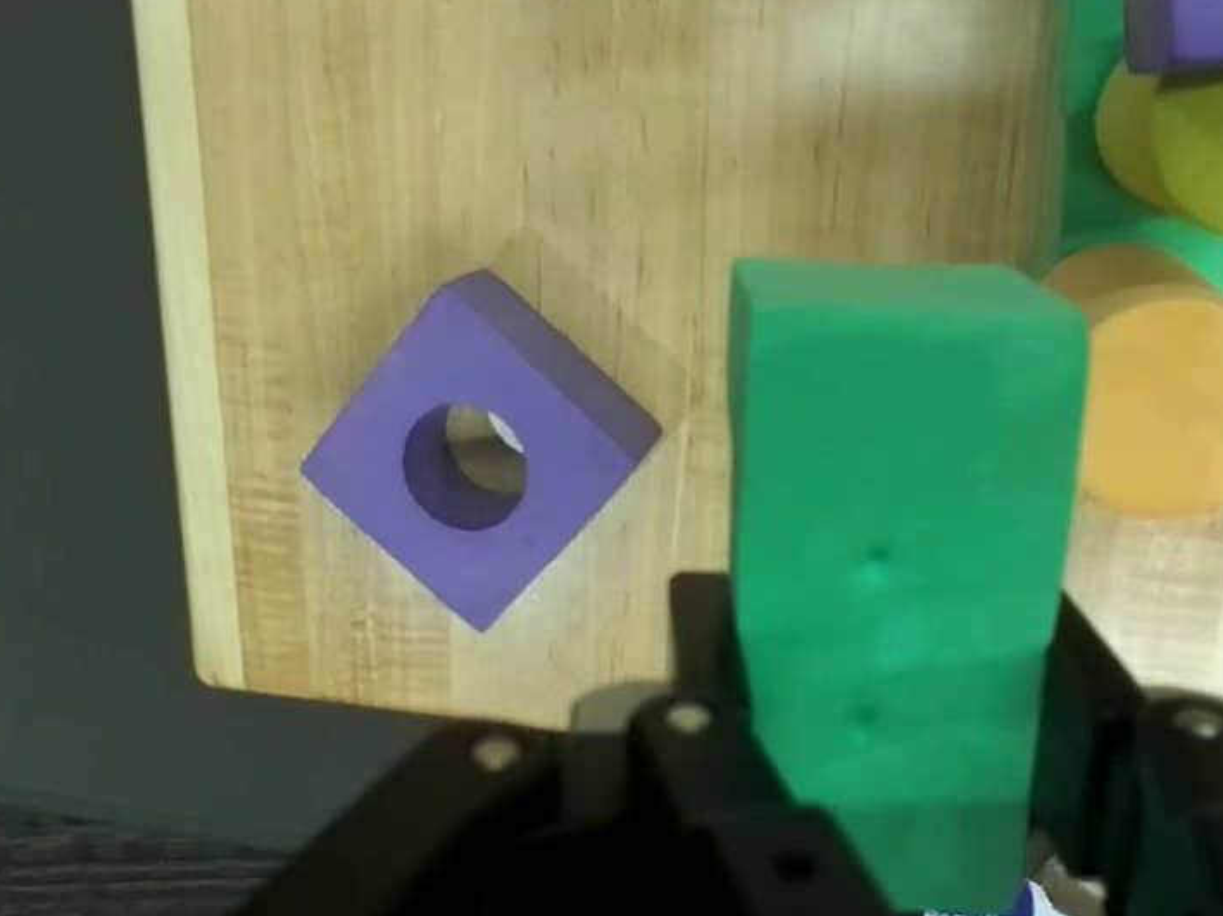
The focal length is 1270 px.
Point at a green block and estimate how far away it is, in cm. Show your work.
Pixel: (904, 361)
Endpoints: (733, 581), (1059, 590)
Apparent size = √((1059 - 733)² + (590 - 581)²) = 326 px
Real size ≈ 3.7 cm
Depth = focal length · real size / apparent size = 1270 · 3.7 / 326 = 14.4 cm
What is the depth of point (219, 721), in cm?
170.5
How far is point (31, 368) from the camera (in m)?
1.606
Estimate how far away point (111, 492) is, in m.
1.634
